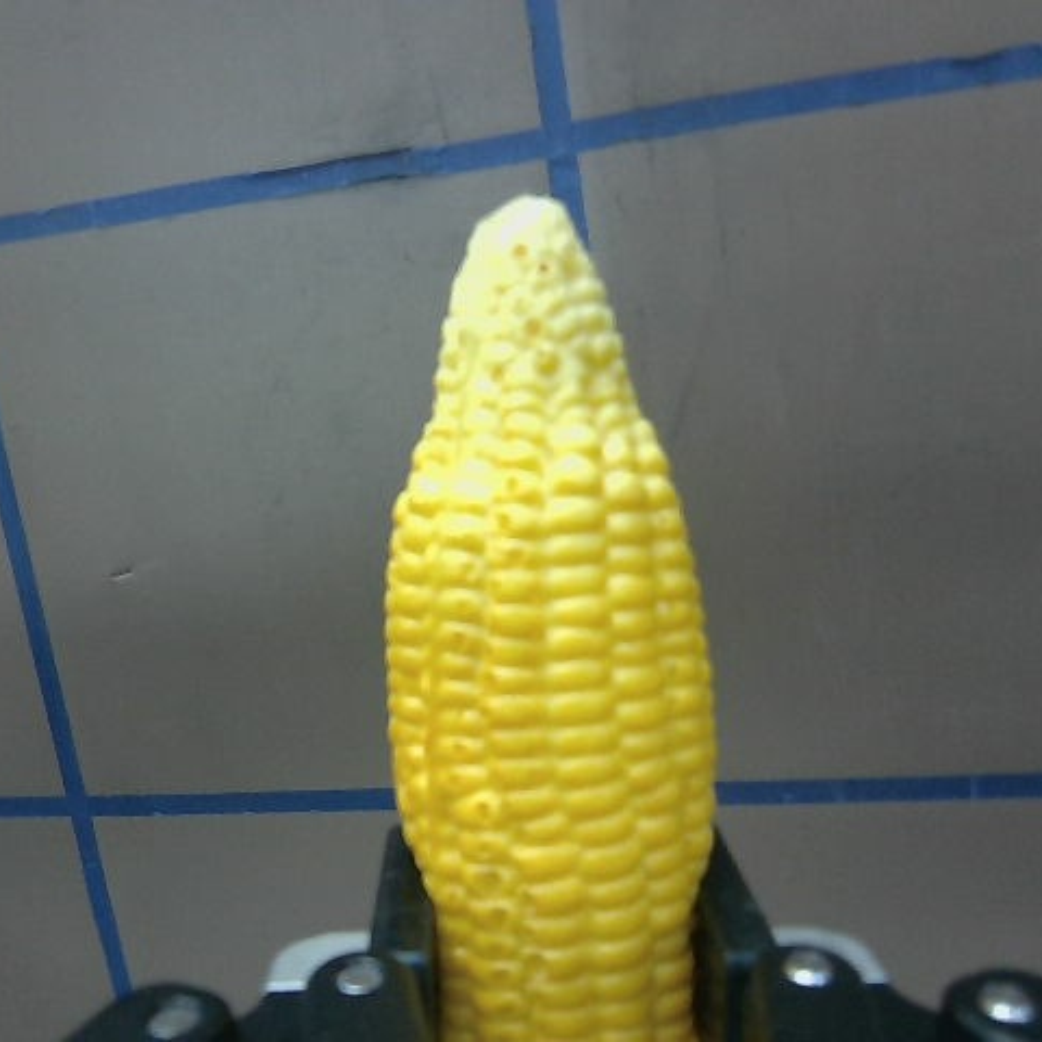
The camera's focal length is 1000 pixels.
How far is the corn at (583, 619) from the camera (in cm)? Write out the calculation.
Actual span ≈ 4.1 cm
Edge pixels: (386, 632), (701, 612)
Apparent span = √((701 - 386)² + (632 - 612)²) = 316 px
Distance = focal length · actual span / apparent span = 1000 · 4.1 / 316 = 13.0 cm
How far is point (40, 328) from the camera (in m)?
0.388
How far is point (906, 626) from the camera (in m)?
0.349
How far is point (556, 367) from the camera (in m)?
0.126
